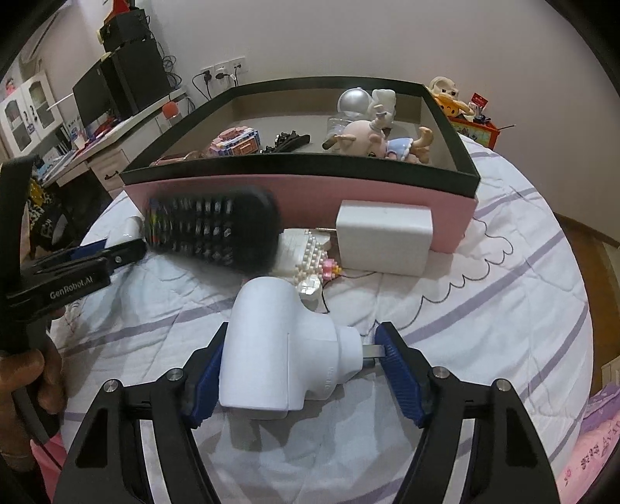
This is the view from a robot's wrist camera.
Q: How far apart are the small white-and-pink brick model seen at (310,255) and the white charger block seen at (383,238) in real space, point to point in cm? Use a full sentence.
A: The white charger block seen at (383,238) lies at a distance from the small white-and-pink brick model seen at (310,255) of about 3.9 cm.
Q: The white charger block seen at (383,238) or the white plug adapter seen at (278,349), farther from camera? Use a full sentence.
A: Between the white charger block seen at (383,238) and the white plug adapter seen at (278,349), the one lying at greater depth is the white charger block.
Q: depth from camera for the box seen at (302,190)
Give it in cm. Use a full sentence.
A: The box seen at (302,190) sits 13.1 cm from the camera.
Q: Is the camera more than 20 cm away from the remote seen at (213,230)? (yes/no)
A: No.
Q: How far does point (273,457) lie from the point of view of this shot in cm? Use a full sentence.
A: Seen from the camera, point (273,457) lies at a depth of 8.4 cm.
